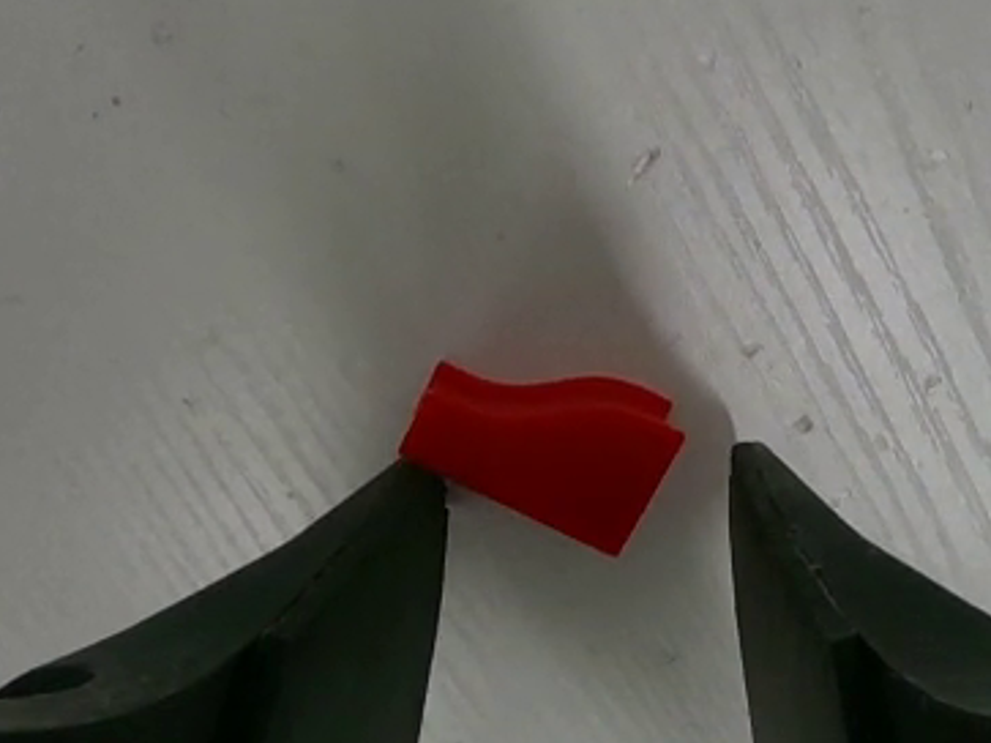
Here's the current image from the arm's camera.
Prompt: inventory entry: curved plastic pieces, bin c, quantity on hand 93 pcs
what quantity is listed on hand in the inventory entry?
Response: the entry lists 93 pcs on hand.

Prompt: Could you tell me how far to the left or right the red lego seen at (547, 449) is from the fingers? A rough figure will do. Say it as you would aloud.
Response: left by five millimetres

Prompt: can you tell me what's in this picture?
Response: a small red plastic piece with a curved top sits on a scuffed whitish surface, with two dark gripper fingers reaching in from the bottom.

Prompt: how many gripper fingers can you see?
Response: there are two gripper fingers in view.

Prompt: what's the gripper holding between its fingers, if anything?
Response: nothing, it's open

